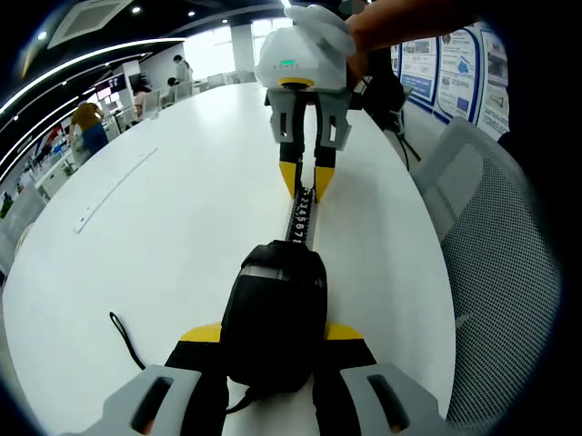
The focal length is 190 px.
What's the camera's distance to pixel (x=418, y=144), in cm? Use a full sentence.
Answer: Pixel (x=418, y=144) has a depth from the camera of 165.3 centimetres.
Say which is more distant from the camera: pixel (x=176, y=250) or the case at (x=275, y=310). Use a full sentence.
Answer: Between pixel (x=176, y=250) and the case at (x=275, y=310), the object deeper in the scene is pixel (x=176, y=250).
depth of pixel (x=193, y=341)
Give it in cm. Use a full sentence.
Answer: Pixel (x=193, y=341) lies at roughly 7.6 centimetres from the camera.
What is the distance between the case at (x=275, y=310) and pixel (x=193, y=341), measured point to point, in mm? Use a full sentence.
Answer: Measured point to point, the case at (x=275, y=310) and pixel (x=193, y=341) are 46 millimetres apart.
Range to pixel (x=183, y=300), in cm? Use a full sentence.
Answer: The camera sees pixel (x=183, y=300) at a depth of 15.5 centimetres.
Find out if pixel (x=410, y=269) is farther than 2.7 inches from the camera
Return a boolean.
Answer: True
